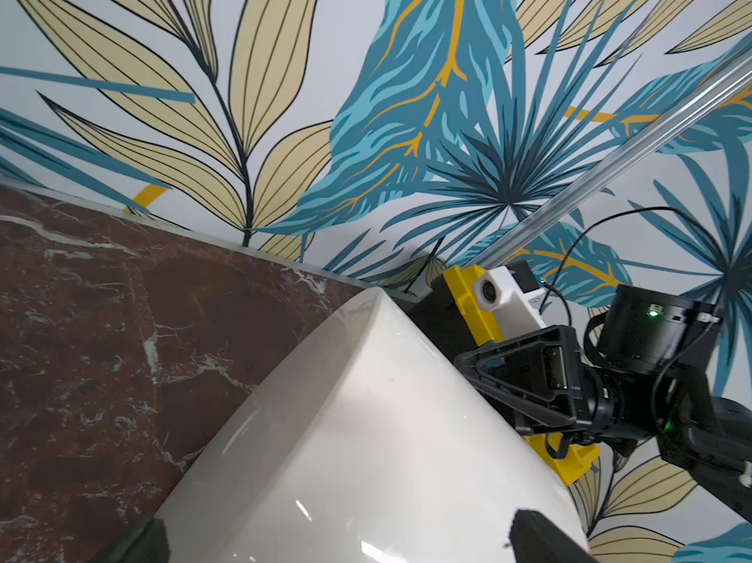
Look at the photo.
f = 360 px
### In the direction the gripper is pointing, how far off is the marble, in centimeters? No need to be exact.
Roughly 20 centimetres

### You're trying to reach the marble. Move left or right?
Left

